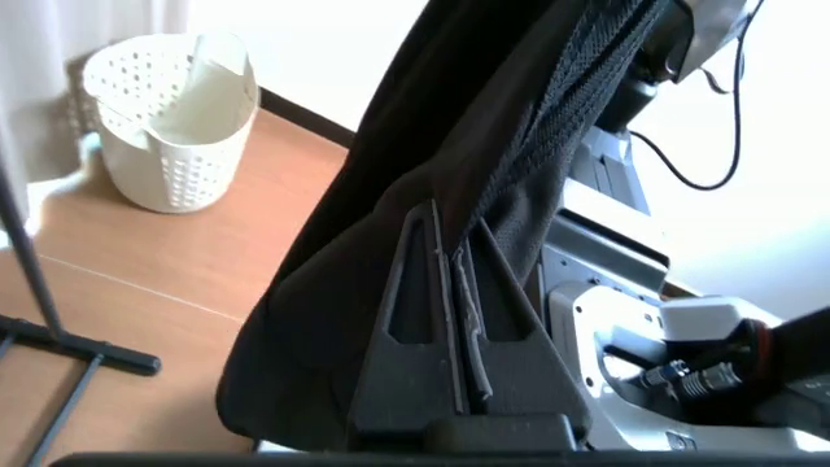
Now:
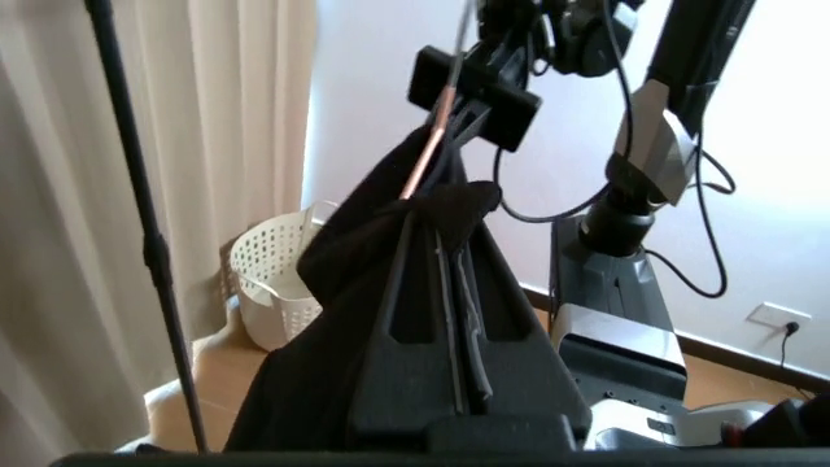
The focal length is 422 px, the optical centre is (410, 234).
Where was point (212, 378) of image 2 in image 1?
[61, 232]
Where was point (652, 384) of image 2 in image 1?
[636, 273]
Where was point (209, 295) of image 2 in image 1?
[51, 124]
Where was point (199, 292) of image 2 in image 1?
[33, 118]
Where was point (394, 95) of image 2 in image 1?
out of view
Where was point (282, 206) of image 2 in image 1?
[162, 25]
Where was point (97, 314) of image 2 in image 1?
out of view
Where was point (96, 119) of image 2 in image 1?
out of view
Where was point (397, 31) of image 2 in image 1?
out of view
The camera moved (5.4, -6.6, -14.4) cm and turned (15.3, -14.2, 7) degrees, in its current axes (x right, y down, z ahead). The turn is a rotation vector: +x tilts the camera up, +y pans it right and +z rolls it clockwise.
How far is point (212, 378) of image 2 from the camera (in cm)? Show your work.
Match in image 1: (61, 232)
Lens distortion: small
With the camera's turn undone = (61, 232) rotated by (-15.3, 14.2, -7) degrees = (208, 372)
Parallax in y = 372 − 378 = -6 px, too small to triangulate
Depth ≈ 125.7 cm
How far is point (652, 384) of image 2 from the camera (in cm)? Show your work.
Match in image 1: (636, 273)
Lens distortion: small
With the camera's turn undone = (636, 273) rotated by (-15.3, 14.2, -7) degrees = (828, 369)
Parallax in x = 828 − 652 = 176 px
Pixels from centre = 828 − 410 = 418 px
Depth = (focal length × move right − pixels from centre × move ahead) ÷ parallax = (422 × 5.4 − 418 × (-14.4)) ÷ 176 = (2278.8 − (-6019.2)) ÷ 176 = 8298 ÷ 176 = 47.1 cm
